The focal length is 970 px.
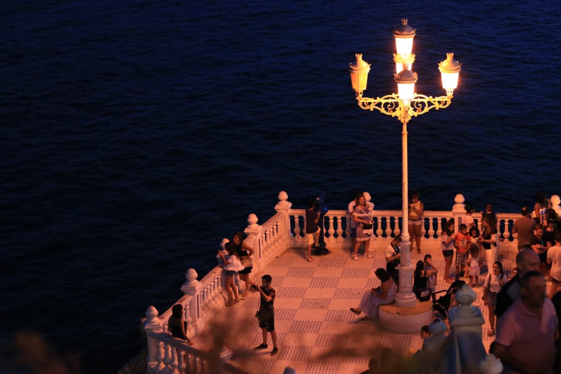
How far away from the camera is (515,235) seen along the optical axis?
73.7 feet

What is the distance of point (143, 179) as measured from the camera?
4297cm

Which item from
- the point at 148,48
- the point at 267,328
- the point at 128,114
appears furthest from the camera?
the point at 148,48

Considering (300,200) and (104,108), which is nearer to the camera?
(300,200)

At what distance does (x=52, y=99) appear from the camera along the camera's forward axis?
177 feet

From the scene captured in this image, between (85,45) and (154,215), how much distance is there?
91.5ft

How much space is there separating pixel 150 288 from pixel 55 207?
8636 mm

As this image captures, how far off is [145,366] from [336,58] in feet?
115

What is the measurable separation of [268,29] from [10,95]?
1875 centimetres

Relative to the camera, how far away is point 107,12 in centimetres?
7076

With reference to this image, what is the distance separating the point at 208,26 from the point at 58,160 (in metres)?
24.5

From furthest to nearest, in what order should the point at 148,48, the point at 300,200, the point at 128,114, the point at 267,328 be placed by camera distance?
1. the point at 148,48
2. the point at 128,114
3. the point at 300,200
4. the point at 267,328

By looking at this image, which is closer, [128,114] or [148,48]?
[128,114]

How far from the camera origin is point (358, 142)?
46.2 m

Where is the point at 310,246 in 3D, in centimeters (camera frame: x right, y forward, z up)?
(71, 2283, -140)

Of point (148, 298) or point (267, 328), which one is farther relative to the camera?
point (148, 298)

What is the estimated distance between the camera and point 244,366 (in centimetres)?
1717

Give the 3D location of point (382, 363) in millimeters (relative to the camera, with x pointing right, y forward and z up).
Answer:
(1095, 10452, -1894)

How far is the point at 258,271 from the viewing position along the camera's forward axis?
72.5 ft

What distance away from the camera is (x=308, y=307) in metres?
20.6

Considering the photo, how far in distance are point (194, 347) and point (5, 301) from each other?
17.9m

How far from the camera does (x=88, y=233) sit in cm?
3788

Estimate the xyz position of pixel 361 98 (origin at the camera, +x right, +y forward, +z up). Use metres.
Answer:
(1.53, 18.28, 1.66)
